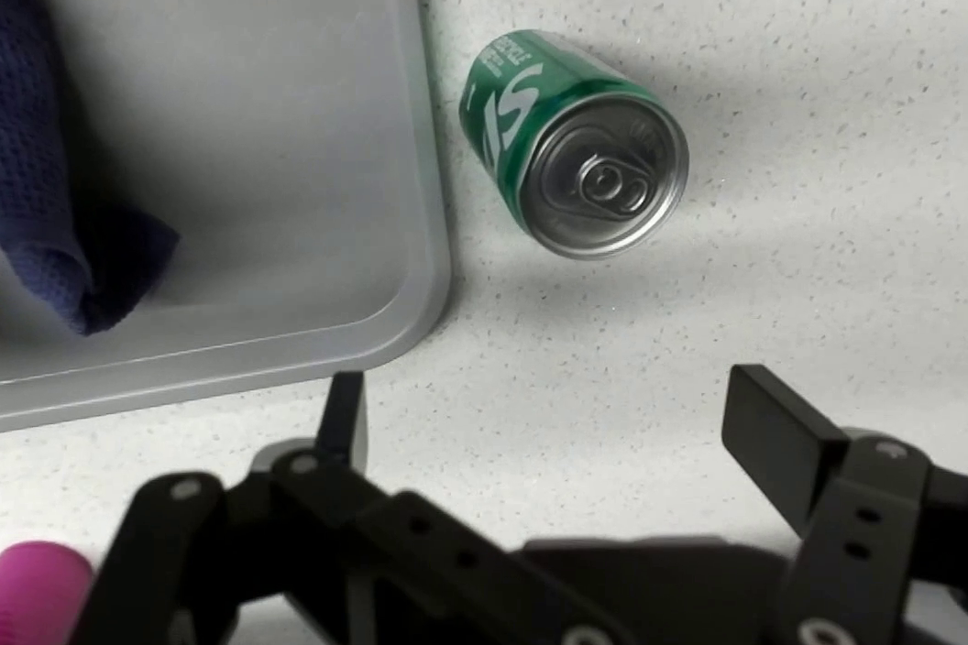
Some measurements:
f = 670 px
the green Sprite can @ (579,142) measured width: 5 centimetres
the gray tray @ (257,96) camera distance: 28 centimetres
